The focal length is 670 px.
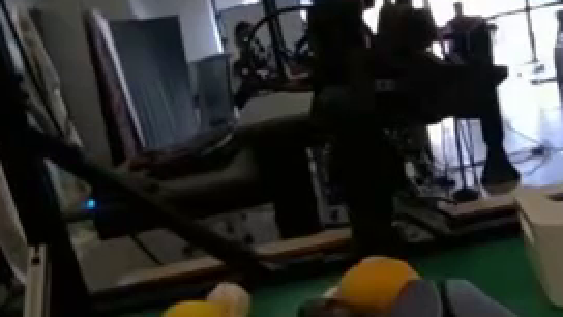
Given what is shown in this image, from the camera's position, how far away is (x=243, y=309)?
65.9cm

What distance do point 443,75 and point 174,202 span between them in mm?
682

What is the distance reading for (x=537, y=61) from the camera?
4.912 meters

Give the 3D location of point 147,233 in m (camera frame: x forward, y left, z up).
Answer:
(1.071, 0.200, -0.116)

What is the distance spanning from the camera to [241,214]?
121.2 centimetres

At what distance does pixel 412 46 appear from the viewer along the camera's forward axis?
2.038 ft

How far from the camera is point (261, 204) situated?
1.193 m

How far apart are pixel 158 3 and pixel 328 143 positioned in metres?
4.834

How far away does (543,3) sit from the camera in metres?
4.841

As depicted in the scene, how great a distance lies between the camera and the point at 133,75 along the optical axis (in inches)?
218.58

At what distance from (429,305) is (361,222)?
681 mm

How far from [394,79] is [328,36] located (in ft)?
0.324

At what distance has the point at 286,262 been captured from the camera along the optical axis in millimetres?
796

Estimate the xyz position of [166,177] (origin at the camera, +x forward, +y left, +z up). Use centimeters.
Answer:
(129.1, 20.6, -3.7)

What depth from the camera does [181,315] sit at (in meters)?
0.632

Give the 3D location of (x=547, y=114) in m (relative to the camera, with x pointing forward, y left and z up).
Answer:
(4.822, -1.995, 0.328)

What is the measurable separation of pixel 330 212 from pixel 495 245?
491 mm
